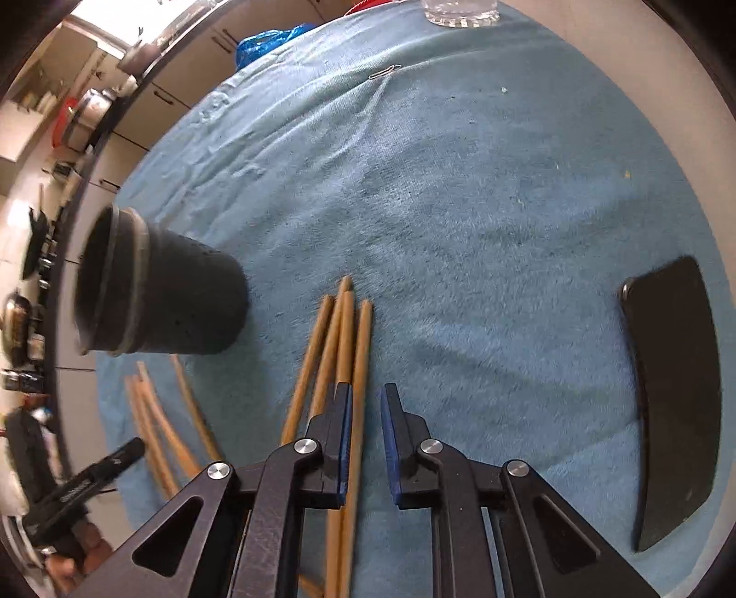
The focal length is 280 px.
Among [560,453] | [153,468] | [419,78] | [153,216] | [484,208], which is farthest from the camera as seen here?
[153,216]

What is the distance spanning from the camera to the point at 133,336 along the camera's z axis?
10.4cm

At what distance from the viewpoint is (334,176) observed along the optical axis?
163 millimetres

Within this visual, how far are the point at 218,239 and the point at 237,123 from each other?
0.470ft

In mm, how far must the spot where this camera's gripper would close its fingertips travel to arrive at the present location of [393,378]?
16

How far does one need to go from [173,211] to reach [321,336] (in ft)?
0.77

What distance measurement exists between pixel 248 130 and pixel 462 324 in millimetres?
249

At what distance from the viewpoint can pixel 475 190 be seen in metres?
0.13

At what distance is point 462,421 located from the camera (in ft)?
0.39

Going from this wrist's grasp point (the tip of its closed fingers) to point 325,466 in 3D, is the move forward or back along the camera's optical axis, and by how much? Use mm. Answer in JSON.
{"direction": "back", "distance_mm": 57}

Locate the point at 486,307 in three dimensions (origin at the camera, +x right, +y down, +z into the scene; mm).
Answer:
(57, -5, 122)

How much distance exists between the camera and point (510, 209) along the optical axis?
0.401 feet

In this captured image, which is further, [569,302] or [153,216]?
[153,216]

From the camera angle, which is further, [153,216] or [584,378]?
[153,216]

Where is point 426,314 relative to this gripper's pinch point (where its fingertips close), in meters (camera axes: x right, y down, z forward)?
(0.029, -0.038, 0.003)

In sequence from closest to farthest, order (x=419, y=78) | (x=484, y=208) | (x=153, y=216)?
(x=484, y=208) < (x=419, y=78) < (x=153, y=216)

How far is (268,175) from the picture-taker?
0.18m

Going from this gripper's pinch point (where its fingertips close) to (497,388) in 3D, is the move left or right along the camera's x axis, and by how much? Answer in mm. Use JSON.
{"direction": "right", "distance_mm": 60}

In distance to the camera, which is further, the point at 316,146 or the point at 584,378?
the point at 316,146

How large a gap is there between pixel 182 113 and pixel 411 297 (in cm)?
151.4

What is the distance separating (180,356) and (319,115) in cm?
22.2

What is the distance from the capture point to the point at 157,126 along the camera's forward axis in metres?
0.87

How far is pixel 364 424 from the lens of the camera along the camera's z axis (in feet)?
0.45

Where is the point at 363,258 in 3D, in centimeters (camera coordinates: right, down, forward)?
(0.0, -3.1, 14.8)

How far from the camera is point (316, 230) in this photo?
0.16m

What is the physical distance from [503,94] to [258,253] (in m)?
0.20

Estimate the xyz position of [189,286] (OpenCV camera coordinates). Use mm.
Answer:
(-92, -16, 129)
